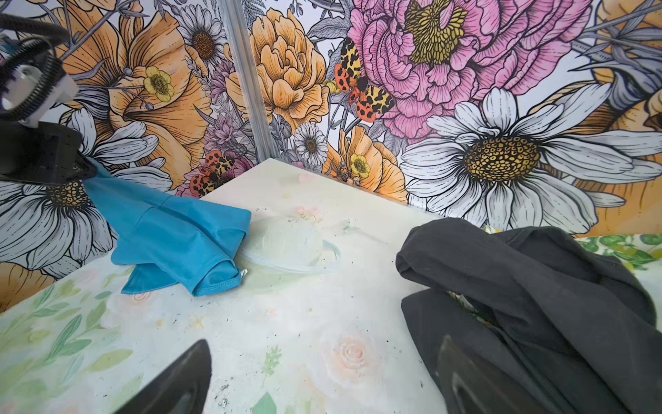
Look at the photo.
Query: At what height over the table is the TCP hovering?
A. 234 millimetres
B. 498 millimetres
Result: A. 234 millimetres
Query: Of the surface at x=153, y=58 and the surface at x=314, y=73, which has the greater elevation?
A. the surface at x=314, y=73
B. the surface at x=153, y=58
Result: B. the surface at x=153, y=58
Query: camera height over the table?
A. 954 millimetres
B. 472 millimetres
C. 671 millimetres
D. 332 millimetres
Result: D. 332 millimetres
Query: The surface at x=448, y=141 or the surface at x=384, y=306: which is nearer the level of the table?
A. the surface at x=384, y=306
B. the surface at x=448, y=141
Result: A. the surface at x=384, y=306
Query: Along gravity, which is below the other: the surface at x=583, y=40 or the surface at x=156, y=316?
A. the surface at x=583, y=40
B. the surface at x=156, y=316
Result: B. the surface at x=156, y=316
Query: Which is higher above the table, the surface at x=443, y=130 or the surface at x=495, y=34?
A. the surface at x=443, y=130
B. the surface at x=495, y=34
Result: B. the surface at x=495, y=34
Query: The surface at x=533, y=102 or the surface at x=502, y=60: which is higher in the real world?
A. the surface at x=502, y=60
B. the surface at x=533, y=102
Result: A. the surface at x=502, y=60
